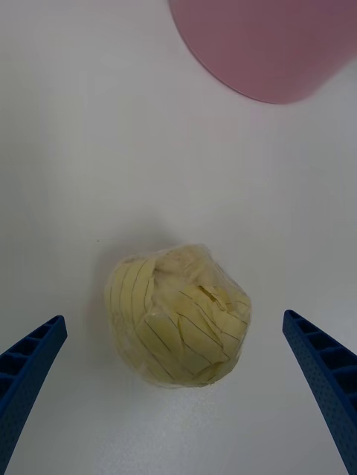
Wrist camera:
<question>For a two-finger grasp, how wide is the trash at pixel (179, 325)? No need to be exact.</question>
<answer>Approx. 6 cm.</answer>
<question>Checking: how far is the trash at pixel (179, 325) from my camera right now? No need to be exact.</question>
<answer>Approx. 11 cm.</answer>
